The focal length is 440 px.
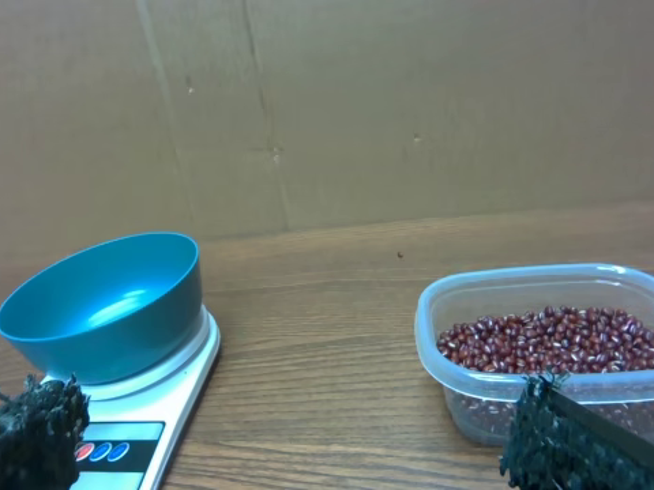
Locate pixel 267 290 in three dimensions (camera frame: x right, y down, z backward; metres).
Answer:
(-0.069, 0.052, -0.506)

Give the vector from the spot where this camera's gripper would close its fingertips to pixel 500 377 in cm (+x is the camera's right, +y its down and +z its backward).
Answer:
(9.9, 3.7, -14.8)

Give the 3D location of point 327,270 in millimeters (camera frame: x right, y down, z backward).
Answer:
(0, 30, -527)

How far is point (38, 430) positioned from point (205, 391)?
31.4 centimetres

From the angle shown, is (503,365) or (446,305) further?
(446,305)

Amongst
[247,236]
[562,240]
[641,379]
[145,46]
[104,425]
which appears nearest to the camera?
[641,379]

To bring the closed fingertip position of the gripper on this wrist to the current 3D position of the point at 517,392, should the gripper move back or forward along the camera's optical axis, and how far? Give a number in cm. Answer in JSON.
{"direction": "forward", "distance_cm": 14.5}

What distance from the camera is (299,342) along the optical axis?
0.414 m

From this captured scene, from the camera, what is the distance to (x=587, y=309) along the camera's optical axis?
32.6 centimetres

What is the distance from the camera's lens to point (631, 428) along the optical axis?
9.83 inches

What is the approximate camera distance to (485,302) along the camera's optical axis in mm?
338

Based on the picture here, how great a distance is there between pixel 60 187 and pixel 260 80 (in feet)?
1.205

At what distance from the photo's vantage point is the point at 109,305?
432 millimetres

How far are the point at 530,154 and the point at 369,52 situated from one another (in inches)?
9.29

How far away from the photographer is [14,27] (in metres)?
0.567

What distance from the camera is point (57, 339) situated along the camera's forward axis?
292mm

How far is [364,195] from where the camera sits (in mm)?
613

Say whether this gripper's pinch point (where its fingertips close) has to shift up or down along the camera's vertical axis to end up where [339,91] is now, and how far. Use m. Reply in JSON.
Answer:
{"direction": "up", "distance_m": 0.227}

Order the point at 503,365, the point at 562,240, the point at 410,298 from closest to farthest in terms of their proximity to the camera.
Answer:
the point at 503,365 → the point at 410,298 → the point at 562,240

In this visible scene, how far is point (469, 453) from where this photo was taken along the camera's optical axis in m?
0.286

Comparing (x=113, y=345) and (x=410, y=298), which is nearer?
(x=113, y=345)

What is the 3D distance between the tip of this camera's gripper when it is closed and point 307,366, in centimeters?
29.5

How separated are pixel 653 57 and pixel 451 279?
38.9 centimetres

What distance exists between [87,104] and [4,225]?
0.938 feet

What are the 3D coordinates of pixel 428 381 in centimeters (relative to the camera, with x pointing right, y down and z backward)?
(7.8, 10.6, -34.6)

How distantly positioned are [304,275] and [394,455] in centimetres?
26.4
